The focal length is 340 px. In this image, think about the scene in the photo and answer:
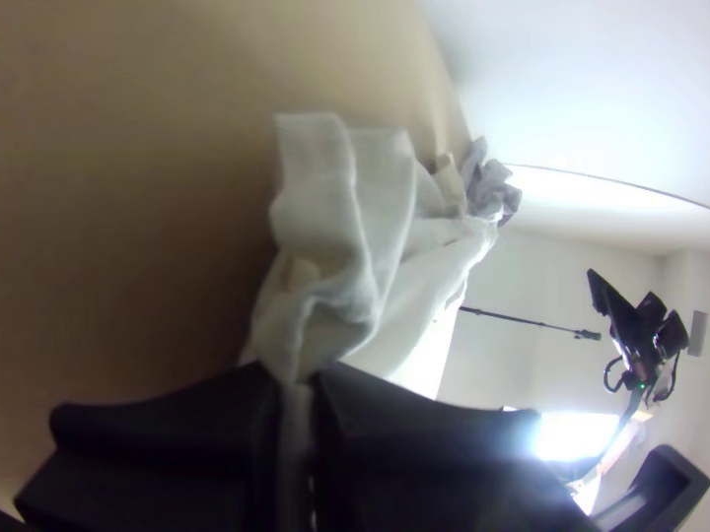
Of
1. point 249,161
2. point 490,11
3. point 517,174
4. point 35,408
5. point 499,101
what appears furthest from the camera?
point 517,174

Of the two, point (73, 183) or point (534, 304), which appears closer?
point (73, 183)

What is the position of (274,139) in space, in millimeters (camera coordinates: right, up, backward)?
(-44, 73, -182)

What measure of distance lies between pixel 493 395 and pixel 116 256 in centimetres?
182.8

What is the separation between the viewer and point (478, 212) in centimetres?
61.5

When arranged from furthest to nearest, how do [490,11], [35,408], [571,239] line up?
[571,239], [490,11], [35,408]

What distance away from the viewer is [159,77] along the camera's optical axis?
0.109m

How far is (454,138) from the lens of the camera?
0.600 m

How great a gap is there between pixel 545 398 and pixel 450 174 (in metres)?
1.618

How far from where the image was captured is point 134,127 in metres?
0.105

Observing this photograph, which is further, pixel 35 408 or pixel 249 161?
pixel 249 161

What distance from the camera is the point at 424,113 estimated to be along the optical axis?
0.424 meters

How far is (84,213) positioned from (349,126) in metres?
0.206

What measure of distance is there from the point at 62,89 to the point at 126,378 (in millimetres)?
122

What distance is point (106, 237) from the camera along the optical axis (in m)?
0.104

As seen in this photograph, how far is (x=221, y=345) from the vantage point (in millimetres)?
167

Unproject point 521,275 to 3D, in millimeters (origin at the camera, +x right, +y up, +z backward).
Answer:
(1029, -52, -1920)

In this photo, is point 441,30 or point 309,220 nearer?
point 309,220

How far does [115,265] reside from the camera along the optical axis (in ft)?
0.357

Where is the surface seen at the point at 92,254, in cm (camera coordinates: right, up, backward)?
(-9.6, 0.5, -9.9)

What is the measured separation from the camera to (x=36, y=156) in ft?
0.236

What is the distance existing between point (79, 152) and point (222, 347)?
0.398ft

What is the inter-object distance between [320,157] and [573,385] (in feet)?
6.339
